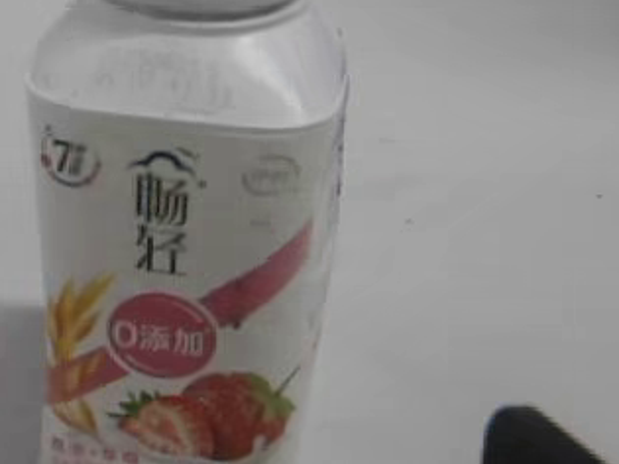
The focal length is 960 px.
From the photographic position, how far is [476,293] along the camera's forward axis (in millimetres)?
274

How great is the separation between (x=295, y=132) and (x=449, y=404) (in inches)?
4.00

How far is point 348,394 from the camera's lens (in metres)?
0.23

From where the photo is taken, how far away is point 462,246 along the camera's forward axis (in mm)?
292

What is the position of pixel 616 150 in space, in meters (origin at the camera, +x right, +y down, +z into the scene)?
(0.104, -0.028, 0.348)

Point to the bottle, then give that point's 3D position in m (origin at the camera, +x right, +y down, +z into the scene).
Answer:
(189, 288), at (-0.021, 0.010, 0.170)

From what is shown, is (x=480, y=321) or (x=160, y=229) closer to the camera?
(x=160, y=229)

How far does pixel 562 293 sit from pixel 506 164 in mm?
68

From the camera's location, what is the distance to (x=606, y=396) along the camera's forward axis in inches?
9.65

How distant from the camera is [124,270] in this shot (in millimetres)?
168

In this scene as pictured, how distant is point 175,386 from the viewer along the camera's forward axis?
0.18 meters

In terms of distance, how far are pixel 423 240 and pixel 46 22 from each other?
0.665 ft

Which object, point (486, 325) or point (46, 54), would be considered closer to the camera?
point (46, 54)

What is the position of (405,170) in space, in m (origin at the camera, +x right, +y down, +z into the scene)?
(0.031, -0.020, 0.323)

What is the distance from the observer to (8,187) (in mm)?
298

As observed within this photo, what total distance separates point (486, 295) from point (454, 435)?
0.06m

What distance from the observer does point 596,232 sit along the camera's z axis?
1.002 feet

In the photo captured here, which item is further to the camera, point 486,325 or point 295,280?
point 486,325
